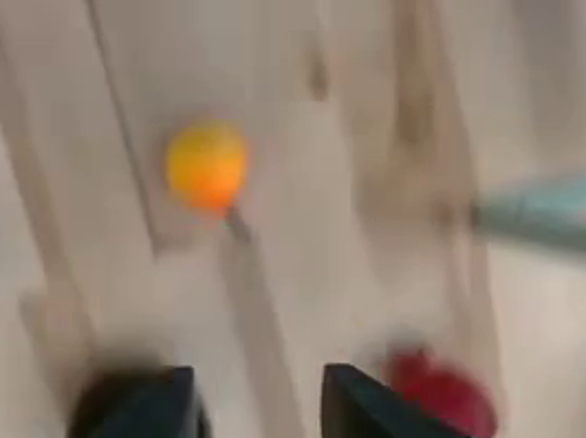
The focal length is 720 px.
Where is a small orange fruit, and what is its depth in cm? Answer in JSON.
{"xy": [205, 152], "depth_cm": 26.3}
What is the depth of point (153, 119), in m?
0.28
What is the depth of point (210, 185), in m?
0.27
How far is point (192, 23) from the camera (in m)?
0.28
